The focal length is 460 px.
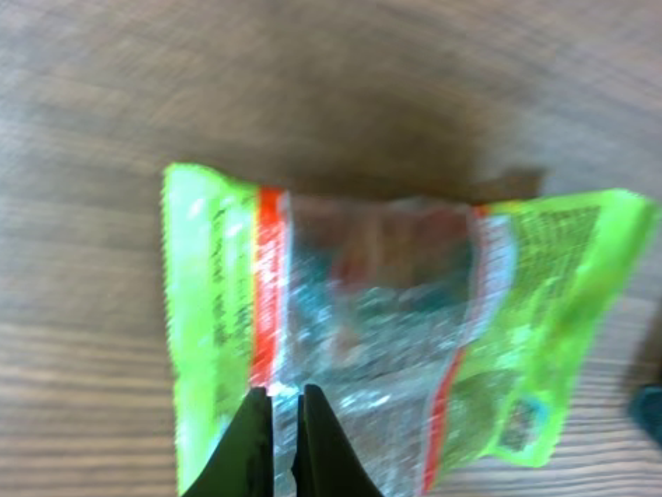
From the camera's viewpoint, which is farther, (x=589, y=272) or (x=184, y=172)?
(x=589, y=272)

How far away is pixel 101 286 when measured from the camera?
0.446 ft

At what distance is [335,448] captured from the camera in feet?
0.22

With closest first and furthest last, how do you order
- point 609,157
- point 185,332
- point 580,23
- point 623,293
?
point 185,332 → point 580,23 → point 609,157 → point 623,293

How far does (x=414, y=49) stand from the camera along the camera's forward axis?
0.15 metres

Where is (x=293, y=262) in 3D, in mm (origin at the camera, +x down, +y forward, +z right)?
(4, 130, -11)

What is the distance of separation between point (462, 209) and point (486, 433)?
10.4 cm

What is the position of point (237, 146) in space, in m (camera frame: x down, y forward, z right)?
(-0.031, 0.136, -0.029)

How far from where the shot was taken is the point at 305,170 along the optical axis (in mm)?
148

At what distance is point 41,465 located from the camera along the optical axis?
15.1 cm

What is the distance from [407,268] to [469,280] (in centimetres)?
2.3

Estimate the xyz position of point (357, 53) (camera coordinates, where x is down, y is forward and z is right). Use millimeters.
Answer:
(-59, 140, 8)

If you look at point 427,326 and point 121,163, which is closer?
point 121,163

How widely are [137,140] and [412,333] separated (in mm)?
102

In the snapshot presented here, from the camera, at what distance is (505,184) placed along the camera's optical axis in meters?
0.18

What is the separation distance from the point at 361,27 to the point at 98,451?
0.558 ft

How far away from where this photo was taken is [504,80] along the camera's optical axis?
0.16 metres

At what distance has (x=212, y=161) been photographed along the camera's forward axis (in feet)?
0.44

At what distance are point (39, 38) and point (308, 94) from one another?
0.241 feet

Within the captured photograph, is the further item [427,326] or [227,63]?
[427,326]

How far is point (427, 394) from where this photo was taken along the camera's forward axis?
167mm

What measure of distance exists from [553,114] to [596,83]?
0.02 meters

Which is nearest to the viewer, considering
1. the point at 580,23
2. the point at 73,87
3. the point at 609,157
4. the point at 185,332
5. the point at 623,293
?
the point at 73,87
